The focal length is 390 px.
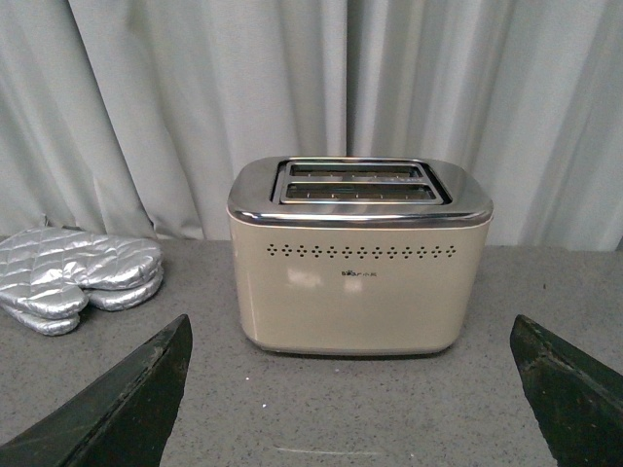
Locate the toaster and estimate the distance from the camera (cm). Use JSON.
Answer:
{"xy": [360, 257], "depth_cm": 34.8}

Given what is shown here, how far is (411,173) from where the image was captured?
1.452ft

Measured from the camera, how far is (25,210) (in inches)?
24.37

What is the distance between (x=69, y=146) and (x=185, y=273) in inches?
10.21

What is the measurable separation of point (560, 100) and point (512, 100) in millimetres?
59

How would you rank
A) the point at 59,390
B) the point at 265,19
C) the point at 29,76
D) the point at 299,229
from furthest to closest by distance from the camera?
the point at 29,76 > the point at 265,19 > the point at 59,390 > the point at 299,229

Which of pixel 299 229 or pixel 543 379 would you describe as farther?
pixel 299 229

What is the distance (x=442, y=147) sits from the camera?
0.556 meters

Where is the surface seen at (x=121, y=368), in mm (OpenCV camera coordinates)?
(-38, 26, 77)

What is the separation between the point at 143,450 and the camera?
77 millimetres

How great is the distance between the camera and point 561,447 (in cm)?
8.2

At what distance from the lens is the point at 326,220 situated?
33.0 cm

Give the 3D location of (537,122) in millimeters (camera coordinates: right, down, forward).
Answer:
(314, -162, 534)

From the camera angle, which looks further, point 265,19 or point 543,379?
point 265,19

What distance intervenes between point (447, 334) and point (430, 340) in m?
0.018

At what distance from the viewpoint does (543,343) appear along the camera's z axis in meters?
0.086

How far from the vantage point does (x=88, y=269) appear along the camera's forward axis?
1.656ft

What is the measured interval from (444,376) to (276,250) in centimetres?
22.5
